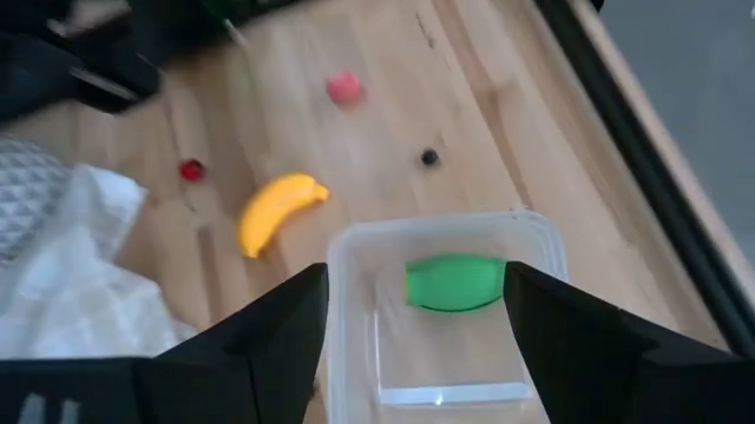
From the fingertips, how far forward (along the gripper axis) is the red berry seen at column 192, row 169? Write numbers in words.
=> Two hundred eighty-one millimetres.
How far should you strafe to line up with the red berry seen at column 192, row 169? Write numbers in words.
=> Two hundred six millimetres to the left.
